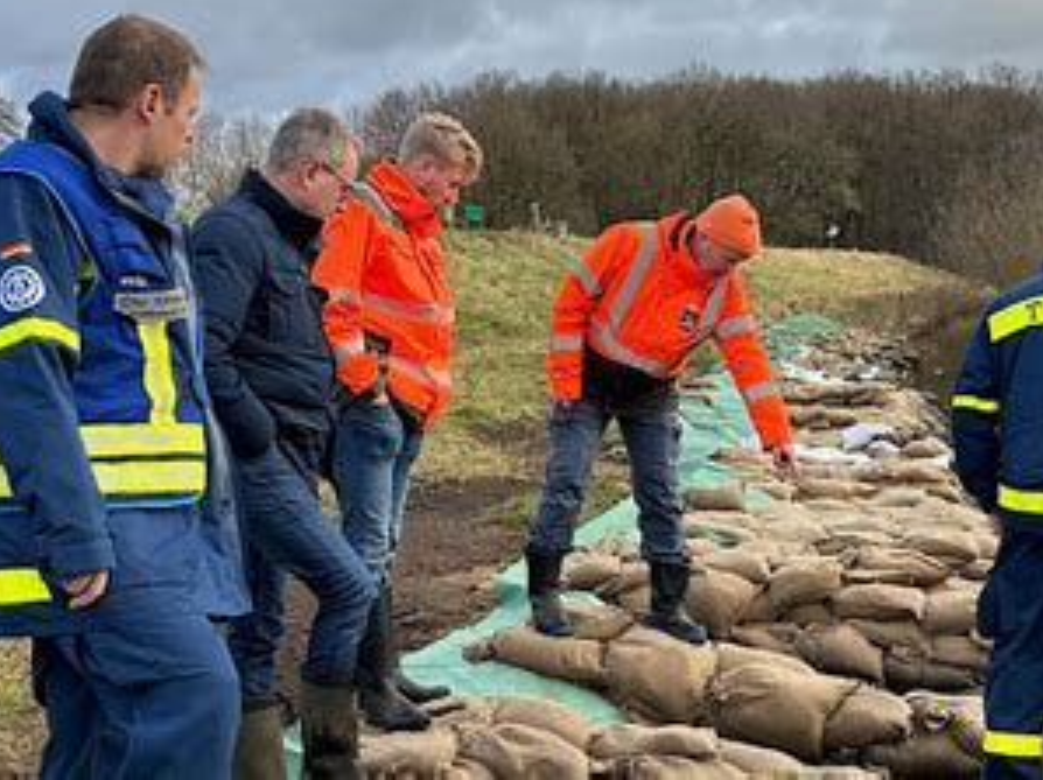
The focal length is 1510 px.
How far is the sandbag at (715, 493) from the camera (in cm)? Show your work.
Edge pixels: (684, 498), (745, 495)
Physical span ≈ 31.5 cm
Span in the image = sqrt((745 - 684)^2 + (498 - 495)^2) = 61 px
Depth = focal length * physical span / span in the image = 1510 * 31.5 / 61 = 779.8 cm
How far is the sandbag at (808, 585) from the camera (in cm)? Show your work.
Edge pixels: (765, 593), (843, 571)
Physical span ≈ 33.6 cm
Span in the image = sqrt((843 - 765)^2 + (593 - 571)^2) = 81 px
Depth = focal length * physical span / span in the image = 1510 * 33.6 / 81 = 626.4 cm
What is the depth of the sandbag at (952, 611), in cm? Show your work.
Edge pixels: (921, 612), (976, 612)
Physical span ≈ 22.6 cm
Span in the image = 976 - 921 = 55 px
Depth = focal length * physical span / span in the image = 1510 * 22.6 / 55 = 620.5 cm
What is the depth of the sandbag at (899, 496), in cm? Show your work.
Edge pixels: (872, 498), (927, 498)
Physical span ≈ 30.9 cm
Span in the image = 927 - 872 = 55 px
Depth = focal length * physical span / span in the image = 1510 * 30.9 / 55 = 848.3 cm
